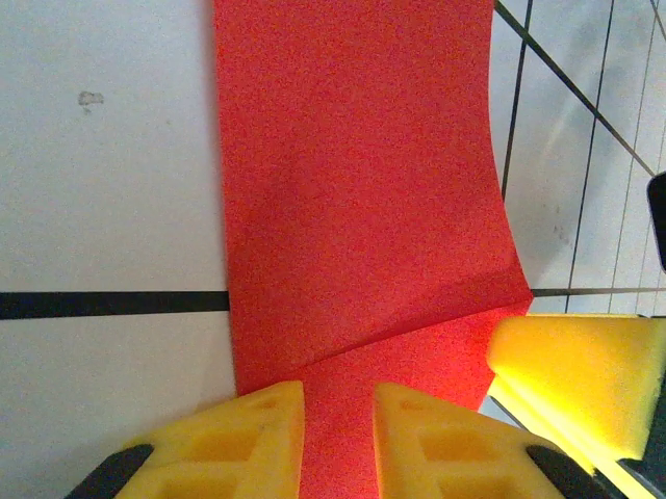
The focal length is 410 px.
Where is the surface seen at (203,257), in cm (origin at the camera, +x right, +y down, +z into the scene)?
(-2.4, 0.1, 7.7)

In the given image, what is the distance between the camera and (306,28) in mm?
86

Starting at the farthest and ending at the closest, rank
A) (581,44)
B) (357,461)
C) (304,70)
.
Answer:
(581,44), (357,461), (304,70)

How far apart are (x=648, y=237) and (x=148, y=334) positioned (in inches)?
17.27

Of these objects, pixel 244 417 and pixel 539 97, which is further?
pixel 539 97

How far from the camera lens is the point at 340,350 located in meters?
0.104

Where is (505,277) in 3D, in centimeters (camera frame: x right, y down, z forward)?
(6.7, 1.0, 15.8)

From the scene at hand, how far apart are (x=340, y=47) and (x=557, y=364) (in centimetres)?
9.4

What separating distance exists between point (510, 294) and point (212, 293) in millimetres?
125

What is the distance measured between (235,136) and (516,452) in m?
0.072

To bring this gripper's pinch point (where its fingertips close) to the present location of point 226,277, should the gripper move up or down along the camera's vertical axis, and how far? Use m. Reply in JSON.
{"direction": "up", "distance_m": 0.029}

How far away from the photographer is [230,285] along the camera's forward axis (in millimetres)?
82

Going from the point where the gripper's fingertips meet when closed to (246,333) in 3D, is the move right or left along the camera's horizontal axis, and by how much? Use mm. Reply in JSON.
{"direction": "left", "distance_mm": 19}

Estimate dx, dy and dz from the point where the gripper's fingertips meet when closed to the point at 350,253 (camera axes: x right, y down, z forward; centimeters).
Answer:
(0.3, -3.4, 0.9)

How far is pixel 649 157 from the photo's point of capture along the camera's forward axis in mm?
333

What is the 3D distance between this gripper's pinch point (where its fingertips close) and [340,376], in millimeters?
12

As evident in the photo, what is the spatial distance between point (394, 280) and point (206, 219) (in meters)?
0.058

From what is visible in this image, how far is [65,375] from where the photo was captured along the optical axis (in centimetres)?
6.4

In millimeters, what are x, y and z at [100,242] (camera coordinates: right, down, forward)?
(-37, -1, 65)

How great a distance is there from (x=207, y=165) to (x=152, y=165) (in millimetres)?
10

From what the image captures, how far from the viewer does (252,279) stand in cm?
8.5

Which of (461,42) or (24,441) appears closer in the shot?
(24,441)

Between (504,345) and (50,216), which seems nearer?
(50,216)

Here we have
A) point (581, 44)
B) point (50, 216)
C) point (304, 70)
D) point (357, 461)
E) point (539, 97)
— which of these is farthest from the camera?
point (581, 44)

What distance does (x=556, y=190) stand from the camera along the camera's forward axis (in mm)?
197

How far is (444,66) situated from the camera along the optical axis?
0.121m

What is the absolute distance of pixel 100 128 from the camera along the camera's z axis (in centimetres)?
6.3
